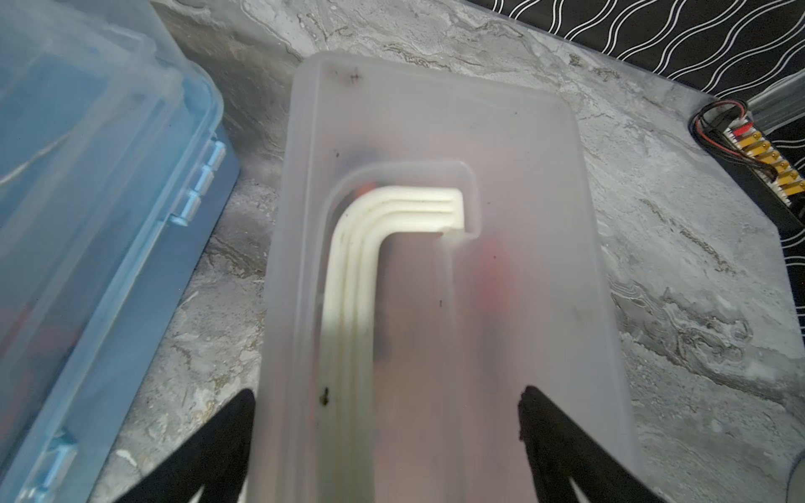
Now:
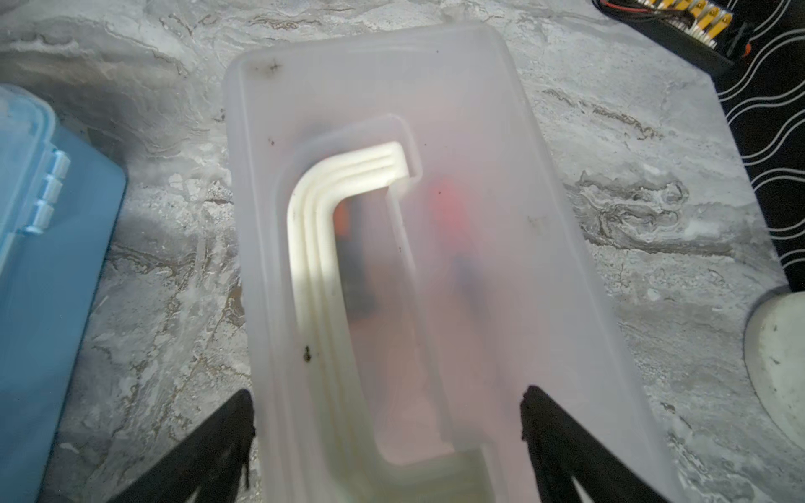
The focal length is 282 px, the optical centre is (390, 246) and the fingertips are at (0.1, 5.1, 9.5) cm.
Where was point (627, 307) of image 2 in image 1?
[693, 433]
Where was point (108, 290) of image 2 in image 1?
[200, 286]
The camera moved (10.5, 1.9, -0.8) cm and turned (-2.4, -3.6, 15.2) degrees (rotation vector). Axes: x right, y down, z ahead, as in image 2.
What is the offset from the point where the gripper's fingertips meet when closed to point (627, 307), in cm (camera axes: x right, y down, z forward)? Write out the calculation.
Match in image 1: (693, 433)
Lens distortion: small
Corrected for the turn = (693, 433) rotated by (2.4, 3.6, -15.2) degrees = (767, 338)
Parallax in x = 767 - 627 = 140 px
Pixels from centre = 767 - 390 = 377 px
Depth = (focal length · move right - pixels from centre · move ahead) / parallax = (282 · 10.5 - 377 · (-0.8)) / 140 = (2961 - (-301.6)) / 140 = 3262.6 / 140 = 23.3 cm
Right of the camera ≈ 19.6 cm
Down from the camera ≈ 4.7 cm
From the fingertips = (right, down, depth) - fingertips = (19.6, 4.7, 23.3) - (0.1, 5.1, 9.5) = (19.5, -0.4, 13.8) cm
Would the fingertips close on that exact spot? no
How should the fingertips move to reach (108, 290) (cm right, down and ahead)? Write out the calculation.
Match in image 1: (200, 286)
Lens distortion: small
Corrected for the turn = (200, 286) rotated by (2.4, 3.6, -15.2) degrees = (241, 317)
Parallax in x = 241 - 108 = 133 px
Pixels from centre = 241 - 390 = -149 px
Depth = (focal length · move right - pixels from centre · move ahead) / parallax = (282 · 10.5 - (-149) · (-0.8)) / 133 = (2961 - 119.2) / 133 = 2841.8 / 133 = 21.4 cm
Right of the camera ≈ -21.4 cm
Down from the camera ≈ 3.1 cm
From the fingertips = (right, down, depth) - fingertips = (-21.4, 3.1, 21.4) - (0.1, 5.1, 9.5) = (-21.5, -2.0, 11.9) cm
Would the fingertips close on that exact spot? no
